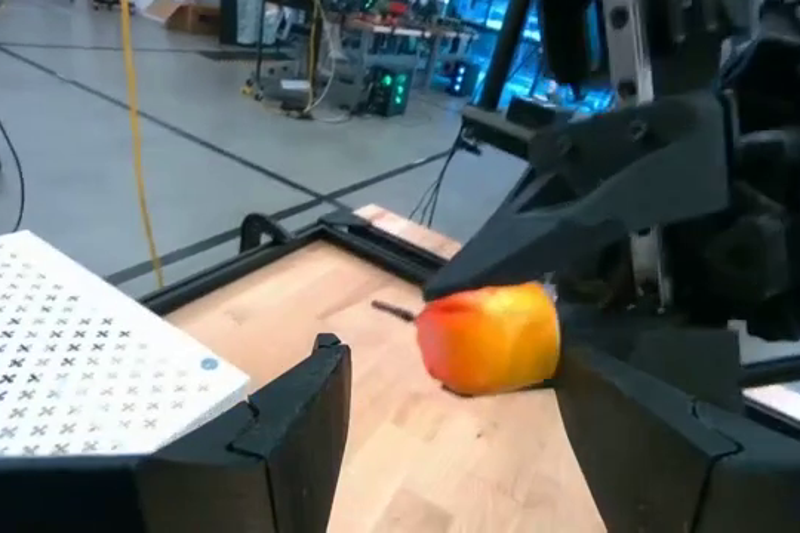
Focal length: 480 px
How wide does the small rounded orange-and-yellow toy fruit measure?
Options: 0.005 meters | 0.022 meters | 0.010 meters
0.022 meters
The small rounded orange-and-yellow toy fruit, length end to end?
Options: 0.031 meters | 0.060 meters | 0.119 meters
0.031 meters
